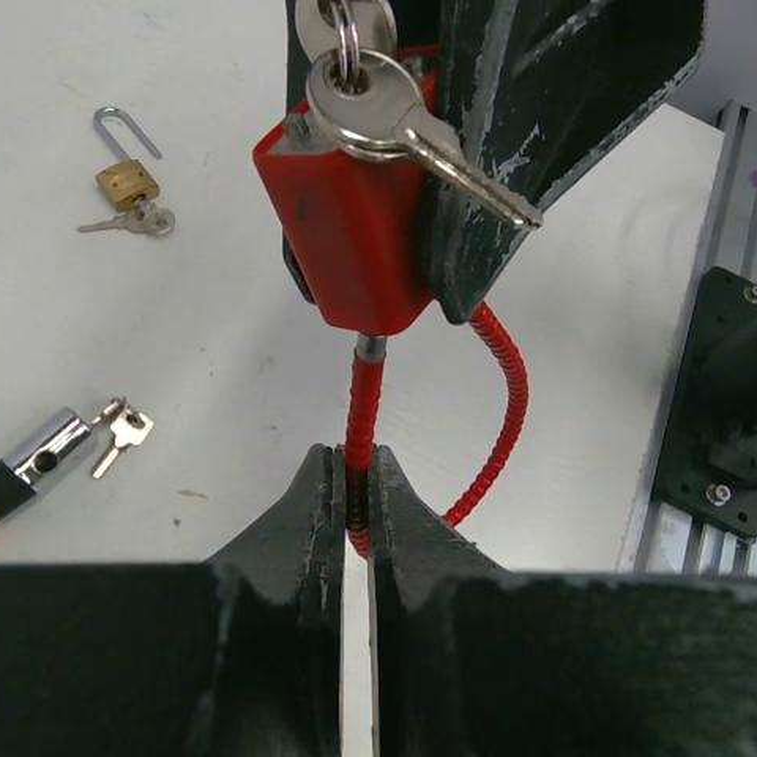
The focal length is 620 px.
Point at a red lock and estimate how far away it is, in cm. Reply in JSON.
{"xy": [346, 208], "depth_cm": 8.3}
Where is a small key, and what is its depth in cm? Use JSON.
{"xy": [131, 426], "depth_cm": 33.3}
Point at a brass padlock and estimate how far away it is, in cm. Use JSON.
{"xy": [128, 185], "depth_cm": 38.6}
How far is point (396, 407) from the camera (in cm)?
37.2
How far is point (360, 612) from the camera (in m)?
0.320
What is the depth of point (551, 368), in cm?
40.5
